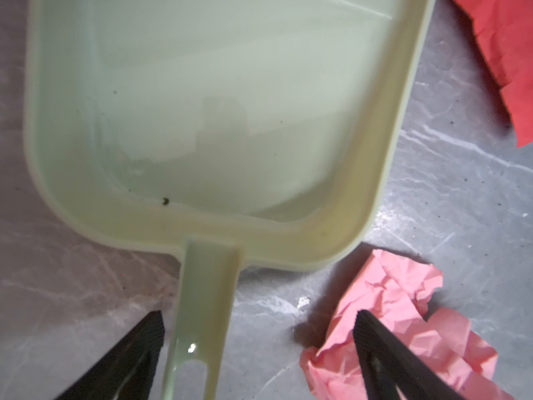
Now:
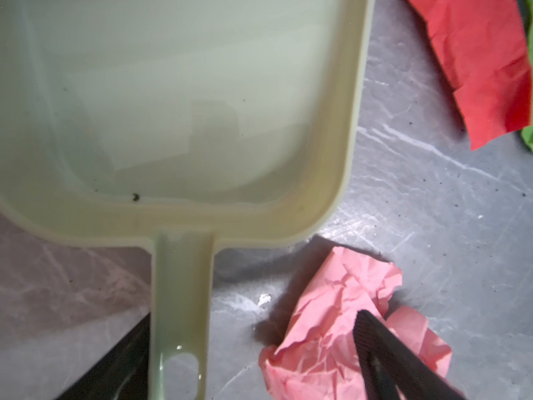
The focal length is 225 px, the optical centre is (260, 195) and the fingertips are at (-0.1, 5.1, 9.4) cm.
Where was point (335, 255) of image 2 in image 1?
[375, 258]
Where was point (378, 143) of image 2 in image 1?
[417, 144]
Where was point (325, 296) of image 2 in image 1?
[365, 298]
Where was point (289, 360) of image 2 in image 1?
[331, 361]
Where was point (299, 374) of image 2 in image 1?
[342, 376]
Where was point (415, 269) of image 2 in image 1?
[455, 270]
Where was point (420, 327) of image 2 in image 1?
[463, 329]
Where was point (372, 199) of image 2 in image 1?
[411, 201]
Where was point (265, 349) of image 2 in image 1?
[306, 350]
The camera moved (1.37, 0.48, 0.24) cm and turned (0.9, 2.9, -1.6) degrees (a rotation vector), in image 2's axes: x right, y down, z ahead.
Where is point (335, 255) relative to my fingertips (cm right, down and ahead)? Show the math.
Match in image 1: (375, 258)
Lens distortion: small
With the camera's turn undone = (375, 258) rotated by (-0.9, -2.9, 1.6) degrees = (360, 263)
Parallax in x = 360 - 335 = 25 px
Pixels from centre = 360 - 260 = 100 px
Depth = (focal length * move right - pixels from centre * move ahead) / parallax = (225 * 1.37 - 100 * 0.24) / 25 = (308.25 - 24) / 25 = 284.25 / 25 = 11.4 cm
Right of the camera ≈ 3.8 cm
Down from the camera ≈ 2.8 cm
From the fingertips = (right, down, depth) - fingertips = (3.8, 2.8, 11.4) - (-0.1, 5.1, 9.4) = (3.9, -2.3, 2.0) cm
If I closed now, would that point be between the fingertips? no
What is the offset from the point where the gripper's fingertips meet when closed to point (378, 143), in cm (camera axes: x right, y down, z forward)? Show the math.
Match in image 1: (417, 144)
Lens distortion: small
With the camera's turn undone = (417, 144) rotated by (-0.9, -2.9, 1.6) degrees = (401, 153)
Parallax in x = 401 - 378 = 23 px
Pixels from centre = 401 - 260 = 141 px
Depth = (focal length * move right - pixels from centre * move ahead) / parallax = (225 * 1.37 - 141 * 0.24) / 23 = (308.25 - 33.84) / 23 = 274.41 / 23 = 11.9 cm
Right of the camera ≈ 6.3 cm
Down from the camera ≈ -2.6 cm
From the fingertips = (right, down, depth) - fingertips = (6.3, -2.6, 11.9) - (-0.1, 5.1, 9.4) = (6.4, -7.7, 2.5) cm
If I closed now, would that point be between the fingertips? no
